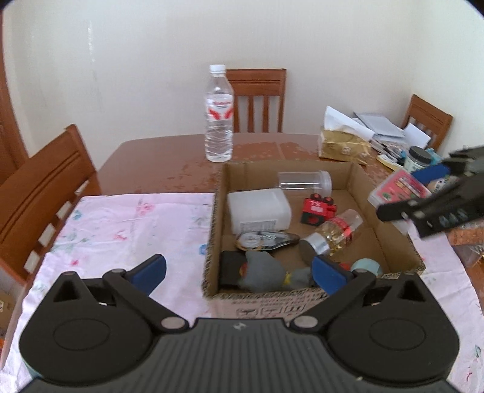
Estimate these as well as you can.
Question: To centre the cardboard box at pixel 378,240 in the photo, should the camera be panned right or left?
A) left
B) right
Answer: B) right

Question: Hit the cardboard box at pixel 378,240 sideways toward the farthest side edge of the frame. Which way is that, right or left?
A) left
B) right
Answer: A) left

